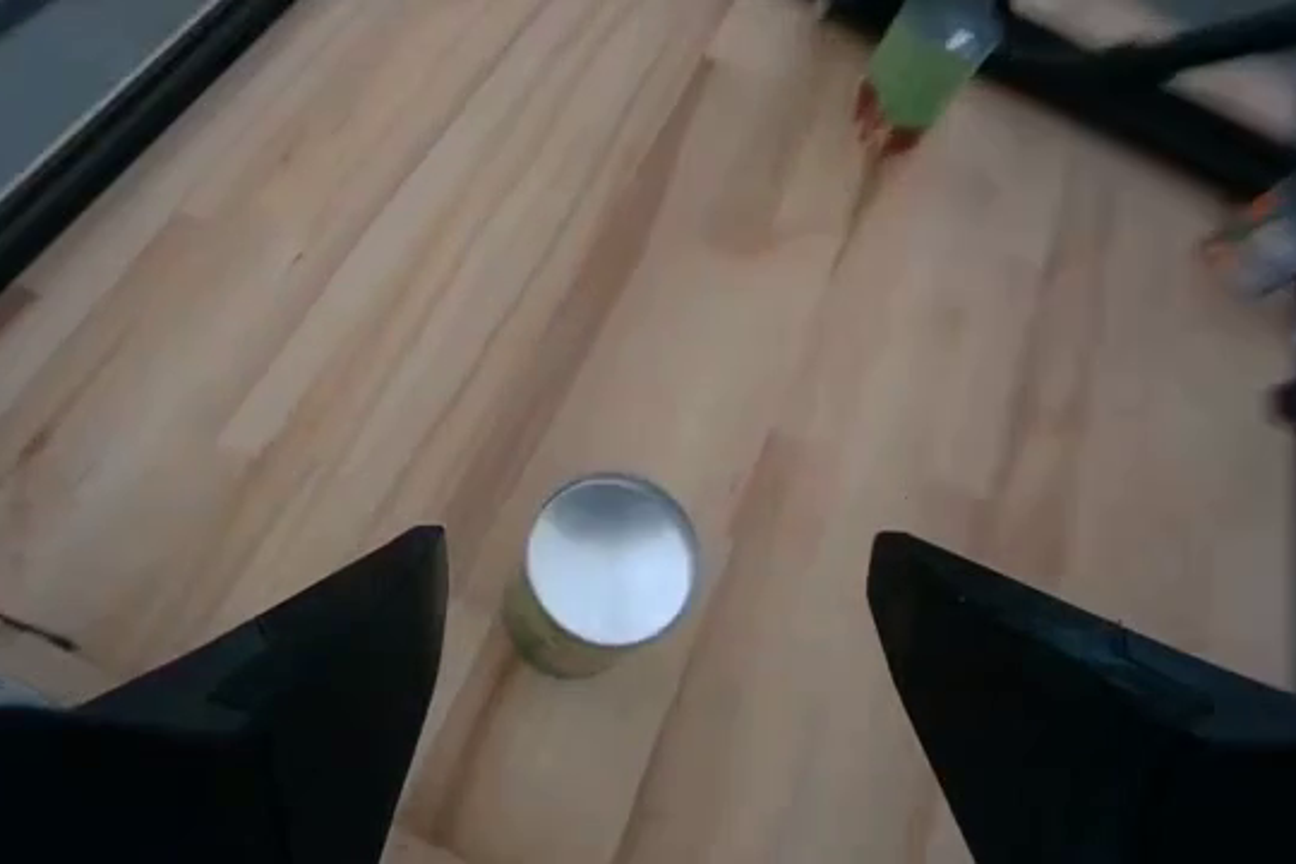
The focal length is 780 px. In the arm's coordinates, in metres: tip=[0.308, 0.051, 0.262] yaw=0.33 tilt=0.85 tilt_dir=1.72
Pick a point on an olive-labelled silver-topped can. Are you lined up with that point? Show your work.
Olive-labelled silver-topped can: pixel (596, 598)
Where the gripper would land if lowered vertically: (512, 762)
Error right in the image ≈ 0.020 m
Error up in the image ≈ 0.047 m
Image right, in the arm's axes = (cos(yaw), sin(yaw)) = (cos(0.33), sin(0.33)) = (0.946, 0.324)
Image up, in the arm's axes = (-sin(yaw), cos(yaw)) = (-0.324, 0.946)
Move = error right × image right + error up × image up = 0.020 × (0.946, 0.324) + 0.047 × (-0.324, 0.946) = (0.004, 0.051) m
New position = tip + move = (0.308, 0.051) + (0.004, 0.051) = (0.312, 0.102) m
Distance to move = √(0.004² + 0.051²) = 0.051 m
Lined up (within 0.02 m)? 0.051 ≥ 0.02, so no
